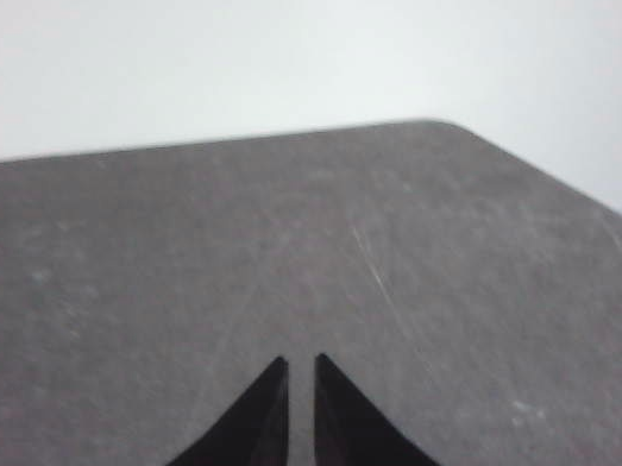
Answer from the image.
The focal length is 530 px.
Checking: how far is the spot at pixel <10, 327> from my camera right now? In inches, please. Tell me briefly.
I'd estimate 15.0 inches.

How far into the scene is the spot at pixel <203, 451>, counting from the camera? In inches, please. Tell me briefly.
Roughly 3.2 inches.

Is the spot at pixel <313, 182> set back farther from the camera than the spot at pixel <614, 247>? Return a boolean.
true

